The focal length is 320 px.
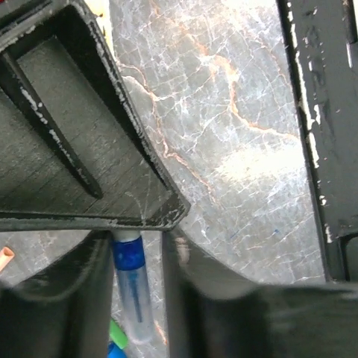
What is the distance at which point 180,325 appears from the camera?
78mm

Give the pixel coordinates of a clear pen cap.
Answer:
(139, 298)

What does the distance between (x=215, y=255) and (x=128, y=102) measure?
0.230 meters

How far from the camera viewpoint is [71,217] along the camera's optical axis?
3.62 inches

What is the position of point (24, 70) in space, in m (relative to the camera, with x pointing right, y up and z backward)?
(-0.041, 0.029, -0.081)

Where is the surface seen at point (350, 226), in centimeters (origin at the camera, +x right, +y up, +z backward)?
(14.6, -4.1, -29.5)

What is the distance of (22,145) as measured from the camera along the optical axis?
83mm

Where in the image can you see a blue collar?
(128, 253)

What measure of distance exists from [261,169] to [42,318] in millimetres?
257

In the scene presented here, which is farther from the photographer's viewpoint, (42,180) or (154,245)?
(154,245)

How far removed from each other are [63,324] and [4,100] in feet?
0.197

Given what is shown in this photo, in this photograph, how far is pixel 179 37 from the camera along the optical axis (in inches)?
10.24

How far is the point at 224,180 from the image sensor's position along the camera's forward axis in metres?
0.285

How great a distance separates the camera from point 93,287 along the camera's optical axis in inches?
2.94

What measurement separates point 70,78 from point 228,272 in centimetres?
6.8

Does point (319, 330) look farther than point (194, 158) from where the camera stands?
No

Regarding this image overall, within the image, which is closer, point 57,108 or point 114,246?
point 57,108

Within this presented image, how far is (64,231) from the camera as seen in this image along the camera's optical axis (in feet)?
0.946

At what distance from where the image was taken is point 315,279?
0.306m
